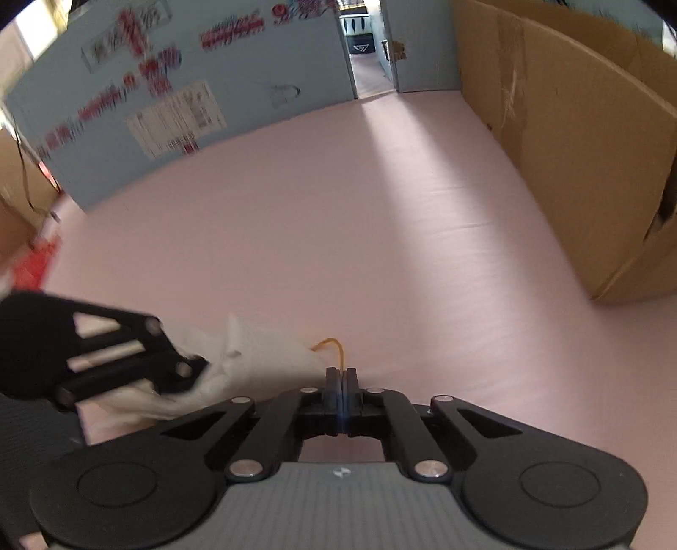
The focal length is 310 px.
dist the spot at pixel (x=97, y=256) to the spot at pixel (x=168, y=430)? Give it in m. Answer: approximately 0.312 meters
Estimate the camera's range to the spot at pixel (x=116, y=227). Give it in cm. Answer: approximately 28.7 centimeters
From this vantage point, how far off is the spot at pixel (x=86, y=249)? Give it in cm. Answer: approximately 28.8 centimeters
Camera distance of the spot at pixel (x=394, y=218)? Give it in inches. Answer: approximately 7.7 inches
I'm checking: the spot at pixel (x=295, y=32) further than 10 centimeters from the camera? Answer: yes
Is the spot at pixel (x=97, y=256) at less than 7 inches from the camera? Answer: no
